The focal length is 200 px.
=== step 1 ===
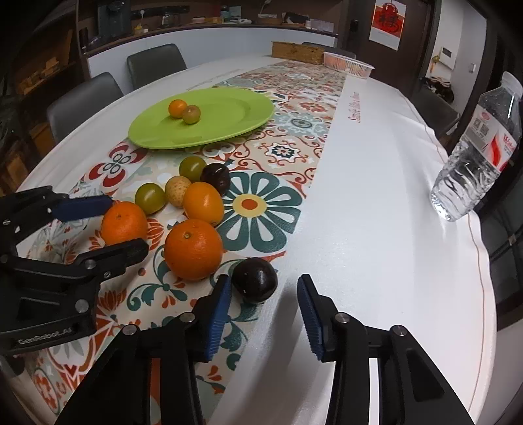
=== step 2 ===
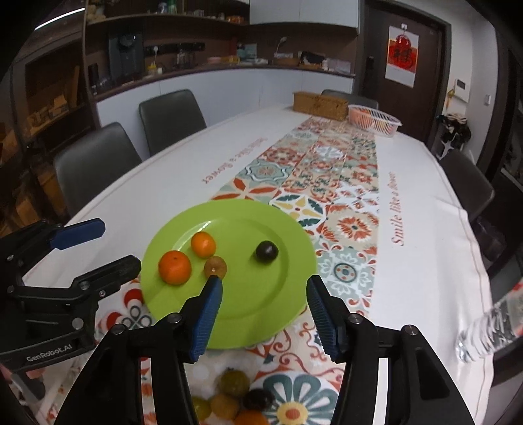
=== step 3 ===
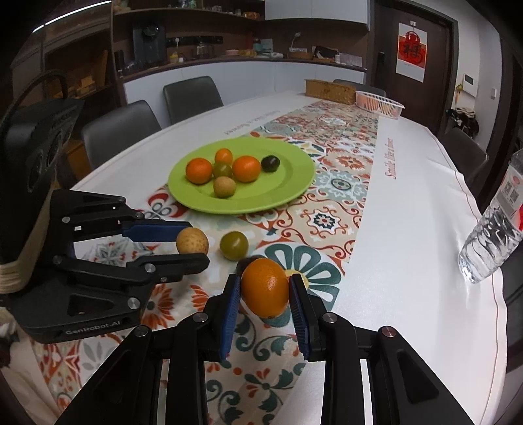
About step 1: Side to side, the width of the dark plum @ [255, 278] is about 2.5 cm.
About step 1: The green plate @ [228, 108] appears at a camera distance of 27.7 cm.
